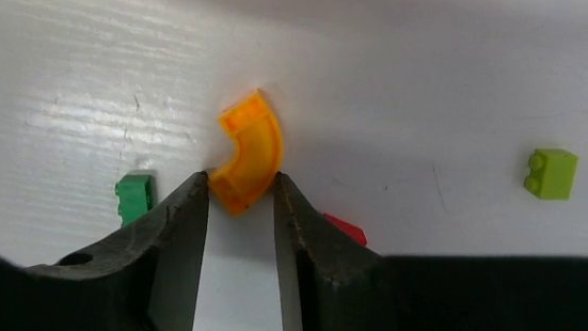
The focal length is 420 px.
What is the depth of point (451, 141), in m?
0.144
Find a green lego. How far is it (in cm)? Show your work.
Location: (549, 182)
Opposite edges: (545, 199), (555, 150)
Size in pixels = √((555 − 545)² + (199 − 150)²) = 50 px
Real size ≈ 1.7 cm
Depth = focal length × real size / size in pixels = 420 × 1.7 / 50 = 14.3 cm
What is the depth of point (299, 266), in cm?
7.3
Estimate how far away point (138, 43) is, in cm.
13.9
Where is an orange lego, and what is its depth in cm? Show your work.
Location: (242, 179)
Opposite edges: (237, 214), (258, 91)
Size in pixels = √((258 − 237)² + (214 − 91)²) = 125 px
Real size ≈ 4.5 cm
Depth = focal length × real size / size in pixels = 420 × 4.5 / 125 = 15.1 cm
